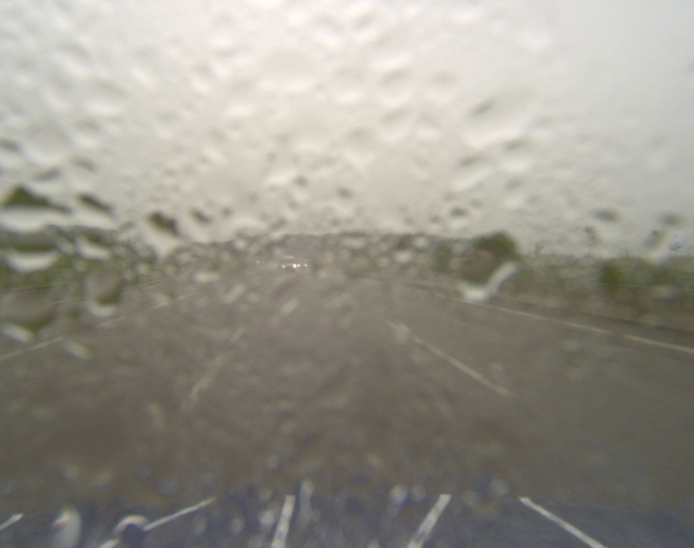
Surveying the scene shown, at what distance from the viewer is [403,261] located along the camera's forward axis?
1373 inches

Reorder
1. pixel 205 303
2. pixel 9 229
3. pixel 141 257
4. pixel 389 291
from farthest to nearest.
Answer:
pixel 141 257, pixel 9 229, pixel 389 291, pixel 205 303

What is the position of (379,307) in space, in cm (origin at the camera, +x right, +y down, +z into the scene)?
(92, 110, 1554)

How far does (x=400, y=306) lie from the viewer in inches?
618

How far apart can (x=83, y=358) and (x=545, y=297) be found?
12.1 meters

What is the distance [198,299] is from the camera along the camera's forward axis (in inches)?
821

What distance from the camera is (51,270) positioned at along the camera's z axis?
28643 millimetres

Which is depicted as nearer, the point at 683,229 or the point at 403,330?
the point at 403,330

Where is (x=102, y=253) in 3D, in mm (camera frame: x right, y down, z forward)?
(-27715, -2279, 48018)

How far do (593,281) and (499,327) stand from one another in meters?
3.14

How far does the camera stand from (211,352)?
27.2 feet

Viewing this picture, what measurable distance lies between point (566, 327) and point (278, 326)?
6.65m

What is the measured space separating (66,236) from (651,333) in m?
41.8

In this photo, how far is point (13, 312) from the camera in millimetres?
15810

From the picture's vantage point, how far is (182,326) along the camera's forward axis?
11.9 metres

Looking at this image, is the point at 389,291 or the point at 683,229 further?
the point at 683,229

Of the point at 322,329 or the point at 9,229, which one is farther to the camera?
the point at 9,229

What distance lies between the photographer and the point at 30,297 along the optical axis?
71.8ft

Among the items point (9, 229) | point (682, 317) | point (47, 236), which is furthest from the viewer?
point (47, 236)

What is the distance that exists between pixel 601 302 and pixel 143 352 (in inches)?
412

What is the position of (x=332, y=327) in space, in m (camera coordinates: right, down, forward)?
(-0.47, 1.31, 11.36)

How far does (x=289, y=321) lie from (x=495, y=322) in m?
5.22

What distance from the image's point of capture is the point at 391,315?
13615 mm
